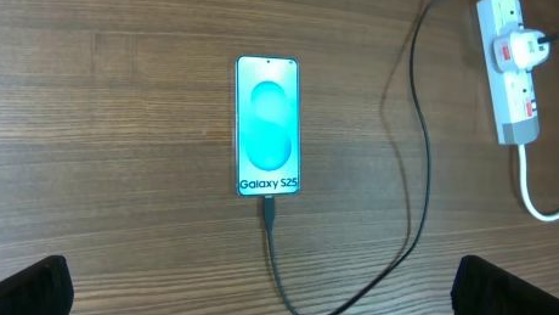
The camera sees the surface at <131, 85> at a depth of 370 mm.
Between the surface at <514, 147> and the surface at <120, 7>, the one more in the foreground is the surface at <120, 7>.
The 3D distance between the surface at <148, 173> and the surface at <558, 118> comes to 607 mm.
The camera sees the surface at <558, 118> at a depth of 612 mm.
The estimated depth of the surface at <148, 173> from the camera is 378 mm.
The depth of the surface at <242, 308> is 417 mm.
The camera is separated from the surface at <275, 41> by 427 mm.
Between the surface at <514, 147> and the surface at <120, 7>, the distance is 548 mm.
